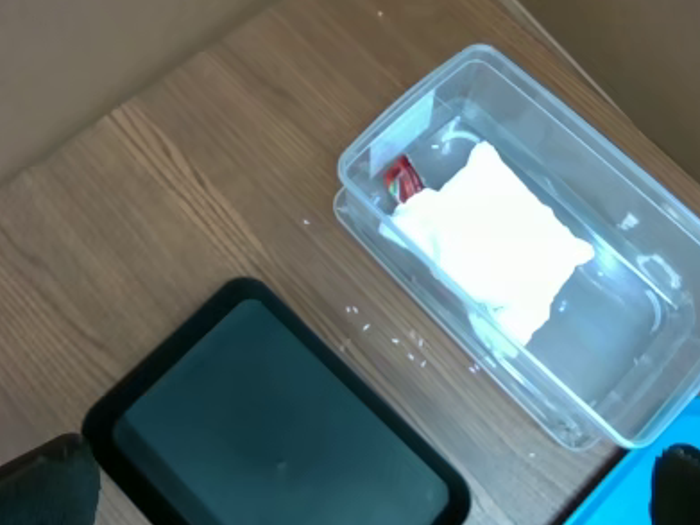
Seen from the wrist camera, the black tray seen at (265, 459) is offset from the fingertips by 9.4 centimetres left.
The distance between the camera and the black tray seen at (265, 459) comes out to 48.4 centimetres.
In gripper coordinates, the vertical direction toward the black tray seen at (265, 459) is down.
